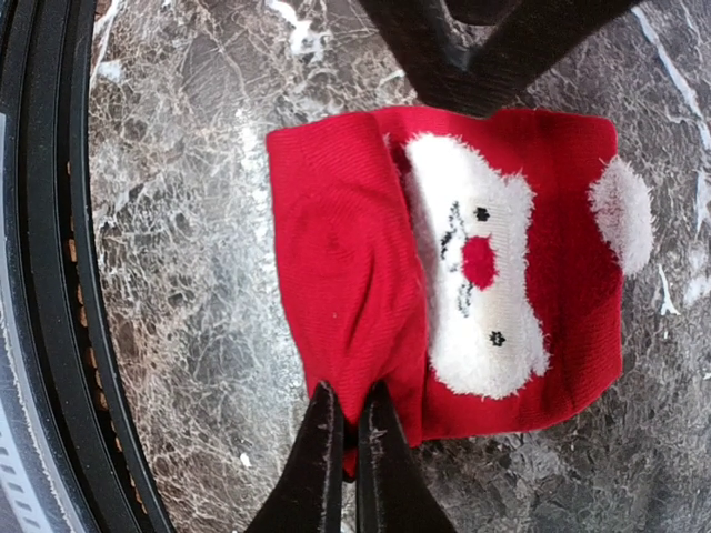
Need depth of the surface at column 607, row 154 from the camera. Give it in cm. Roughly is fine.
7 centimeters
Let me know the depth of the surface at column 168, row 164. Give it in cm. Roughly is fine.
11 centimeters
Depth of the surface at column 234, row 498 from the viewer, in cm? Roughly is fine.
11 centimeters
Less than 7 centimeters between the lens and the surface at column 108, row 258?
no
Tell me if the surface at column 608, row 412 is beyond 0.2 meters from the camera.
no
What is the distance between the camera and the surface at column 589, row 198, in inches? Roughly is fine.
3 inches
